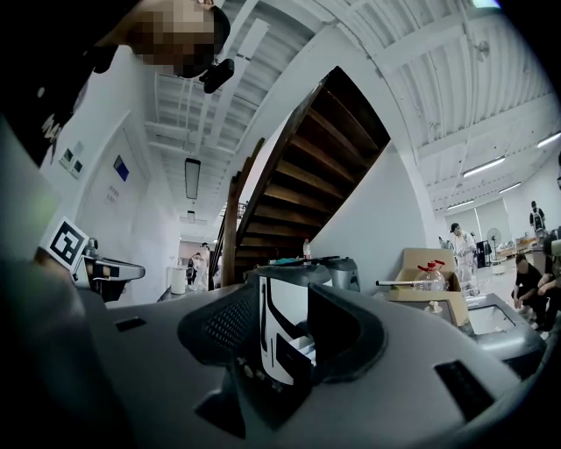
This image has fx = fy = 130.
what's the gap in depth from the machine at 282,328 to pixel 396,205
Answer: approximately 0.60 m
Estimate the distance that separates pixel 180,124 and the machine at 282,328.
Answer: approximately 2.06 m
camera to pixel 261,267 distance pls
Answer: approximately 1.04 m
